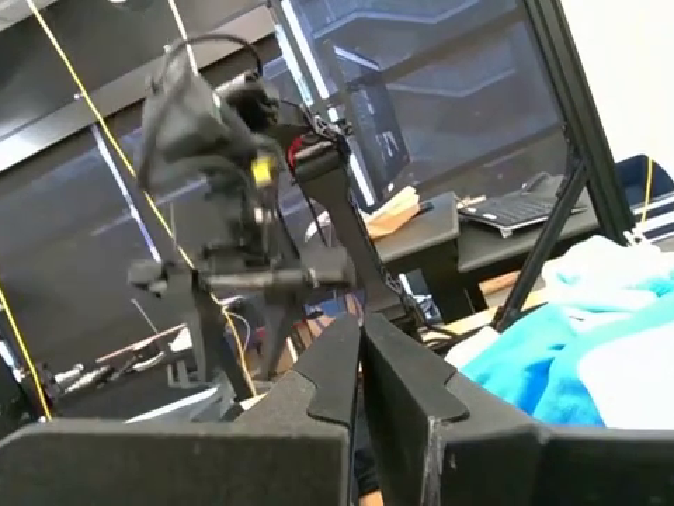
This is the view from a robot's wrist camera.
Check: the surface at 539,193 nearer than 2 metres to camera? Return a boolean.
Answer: True
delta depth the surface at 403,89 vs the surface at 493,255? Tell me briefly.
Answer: The gap is 2.09 metres.
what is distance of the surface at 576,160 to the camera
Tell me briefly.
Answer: It's 0.69 metres away.
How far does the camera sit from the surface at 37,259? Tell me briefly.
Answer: Roughly 3.18 metres.
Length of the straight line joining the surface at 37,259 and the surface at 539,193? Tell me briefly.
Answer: Somewhere around 3.36 metres.
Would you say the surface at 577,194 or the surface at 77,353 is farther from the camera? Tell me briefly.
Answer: The surface at 77,353.
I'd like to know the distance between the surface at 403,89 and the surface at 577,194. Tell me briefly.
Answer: My estimate is 2.62 metres.
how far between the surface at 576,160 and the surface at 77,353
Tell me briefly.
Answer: Around 3.56 metres, point to point.
